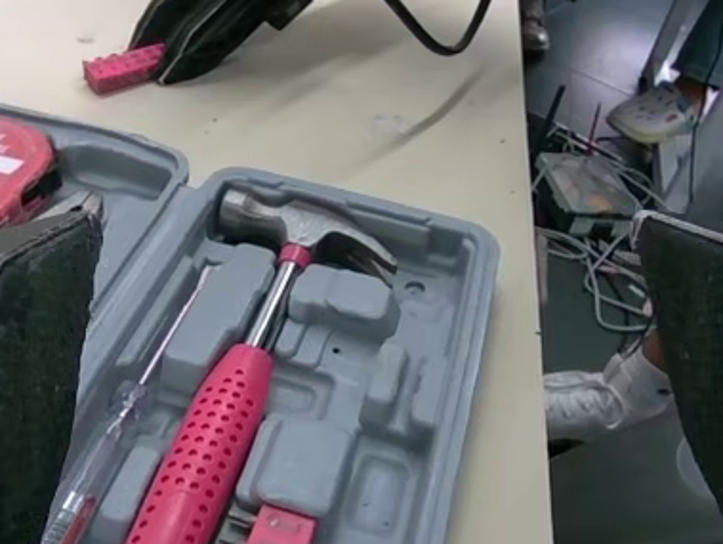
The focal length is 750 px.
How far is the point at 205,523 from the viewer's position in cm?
20.2

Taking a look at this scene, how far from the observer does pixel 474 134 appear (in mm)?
387

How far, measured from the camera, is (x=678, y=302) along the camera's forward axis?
92 millimetres

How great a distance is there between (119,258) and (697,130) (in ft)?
4.184

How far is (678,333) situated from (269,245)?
21.5 cm

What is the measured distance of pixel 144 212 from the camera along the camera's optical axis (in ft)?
0.939

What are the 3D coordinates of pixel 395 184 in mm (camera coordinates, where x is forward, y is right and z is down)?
(353, 16, -41)

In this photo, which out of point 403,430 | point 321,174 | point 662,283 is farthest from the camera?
point 321,174

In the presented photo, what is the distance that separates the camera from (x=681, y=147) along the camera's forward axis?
1431mm

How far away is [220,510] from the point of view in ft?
0.686

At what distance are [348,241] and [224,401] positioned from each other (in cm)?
8.8

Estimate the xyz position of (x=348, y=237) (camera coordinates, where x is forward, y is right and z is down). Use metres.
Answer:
(0.287, -0.005, -0.013)

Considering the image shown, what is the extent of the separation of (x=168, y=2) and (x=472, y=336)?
25.0 centimetres

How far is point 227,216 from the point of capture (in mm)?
293

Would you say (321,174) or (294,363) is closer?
(294,363)

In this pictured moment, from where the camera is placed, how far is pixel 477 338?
0.264 m

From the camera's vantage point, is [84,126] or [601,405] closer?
[84,126]
